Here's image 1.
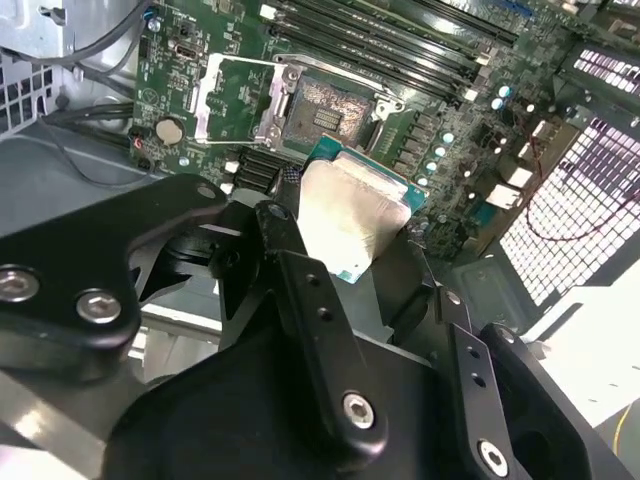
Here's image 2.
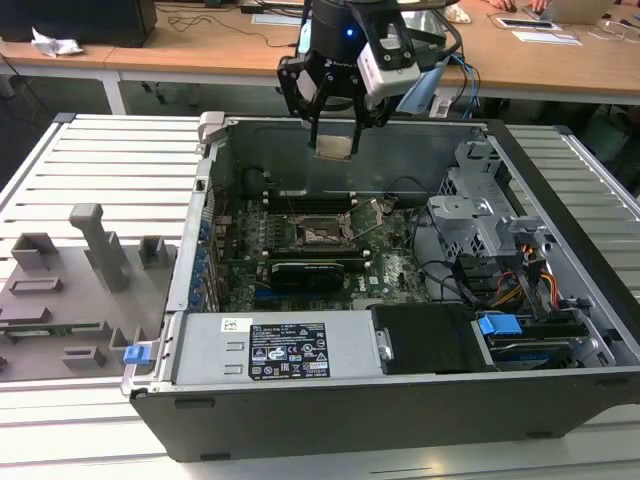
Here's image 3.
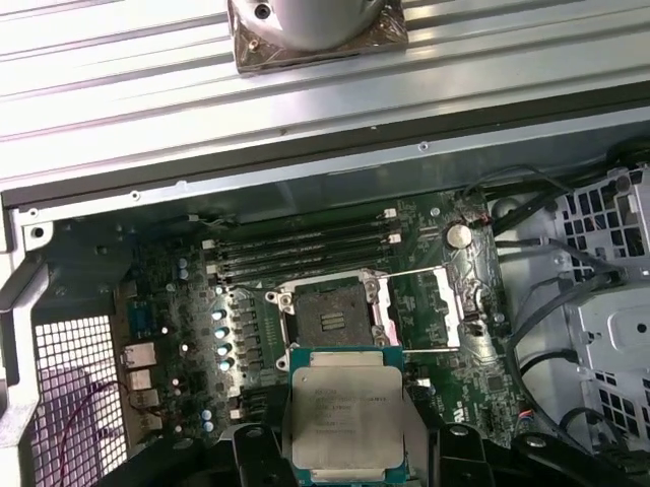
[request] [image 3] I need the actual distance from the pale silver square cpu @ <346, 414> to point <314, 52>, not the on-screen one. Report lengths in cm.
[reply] Straight line: 31.9 cm.
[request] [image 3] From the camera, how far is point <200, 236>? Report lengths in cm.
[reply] Estimated at 33.8 cm.
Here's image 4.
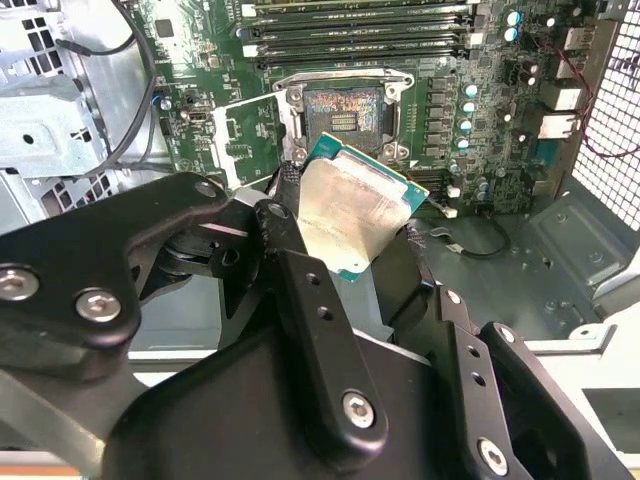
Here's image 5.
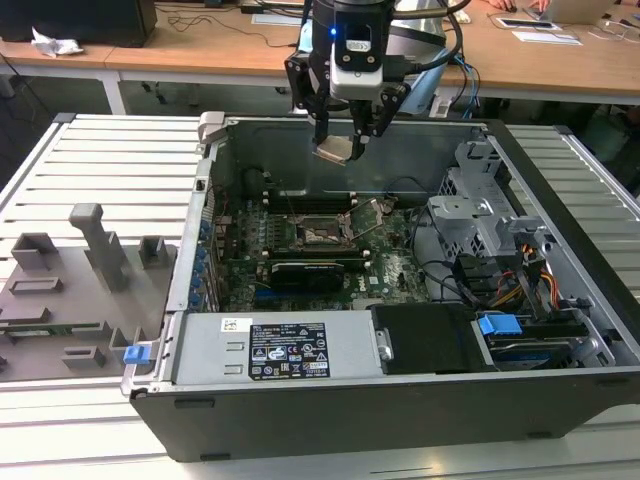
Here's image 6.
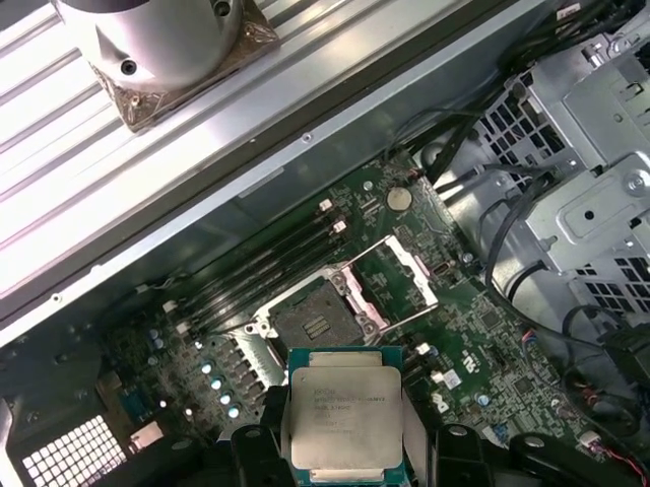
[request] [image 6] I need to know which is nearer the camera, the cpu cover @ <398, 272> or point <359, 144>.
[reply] Point <359, 144> is closest.
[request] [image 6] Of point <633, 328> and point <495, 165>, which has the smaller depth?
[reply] Point <633, 328> is closest.
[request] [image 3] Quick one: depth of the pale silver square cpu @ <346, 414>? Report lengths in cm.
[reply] Maybe 15.4 cm.
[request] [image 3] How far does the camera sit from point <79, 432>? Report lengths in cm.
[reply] Somewhere near 24.5 cm.
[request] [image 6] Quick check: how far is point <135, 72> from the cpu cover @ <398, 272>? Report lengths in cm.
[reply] Best guess: 27.9 cm.
